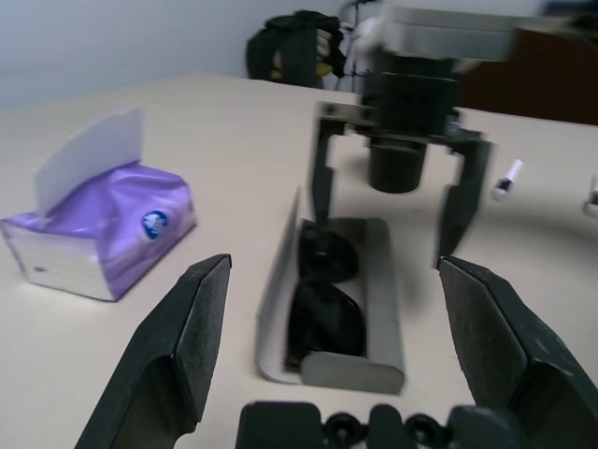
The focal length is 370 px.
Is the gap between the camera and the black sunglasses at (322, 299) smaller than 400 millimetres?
Yes.

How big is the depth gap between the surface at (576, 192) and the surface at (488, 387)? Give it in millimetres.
305 millimetres.

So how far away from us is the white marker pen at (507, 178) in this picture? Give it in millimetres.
411 millimetres.

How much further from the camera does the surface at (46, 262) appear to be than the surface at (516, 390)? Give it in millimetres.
198 millimetres.

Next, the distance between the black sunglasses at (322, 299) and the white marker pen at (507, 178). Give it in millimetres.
299 millimetres.

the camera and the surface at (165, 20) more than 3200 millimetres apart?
No.

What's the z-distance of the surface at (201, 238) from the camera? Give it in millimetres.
345 millimetres.

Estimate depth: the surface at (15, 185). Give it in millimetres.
464 millimetres.

